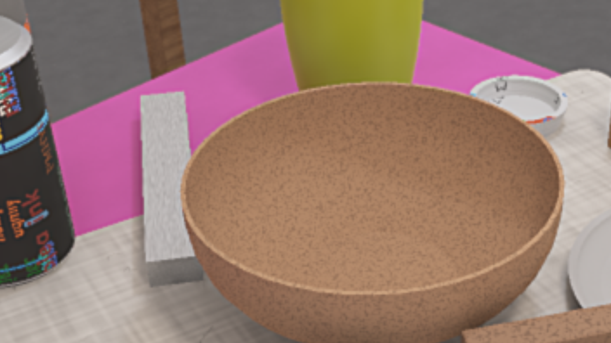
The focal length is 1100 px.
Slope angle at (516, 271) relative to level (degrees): 86°
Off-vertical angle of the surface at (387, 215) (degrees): 59°
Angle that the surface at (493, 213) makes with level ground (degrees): 43°
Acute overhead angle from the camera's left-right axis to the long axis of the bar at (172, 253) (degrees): 82°
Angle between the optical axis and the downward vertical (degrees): 57°
